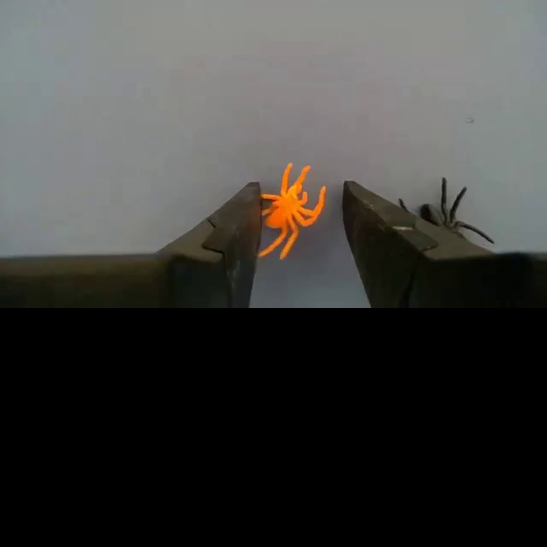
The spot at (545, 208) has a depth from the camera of 10.2 centimetres.
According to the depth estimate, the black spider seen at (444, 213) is 10.0 centimetres from the camera.
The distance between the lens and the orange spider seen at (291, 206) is 10.0 centimetres.
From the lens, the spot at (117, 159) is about 10.2 centimetres away.
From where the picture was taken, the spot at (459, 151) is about 10.4 centimetres away.
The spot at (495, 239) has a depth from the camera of 10.0 centimetres.
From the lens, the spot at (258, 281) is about 9.7 centimetres away.
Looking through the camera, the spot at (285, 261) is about 9.8 centimetres away.
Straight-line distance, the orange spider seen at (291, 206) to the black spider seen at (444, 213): 5.6 centimetres.
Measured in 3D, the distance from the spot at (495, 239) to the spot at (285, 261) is 7.6 centimetres.
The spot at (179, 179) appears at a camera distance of 10.2 centimetres.
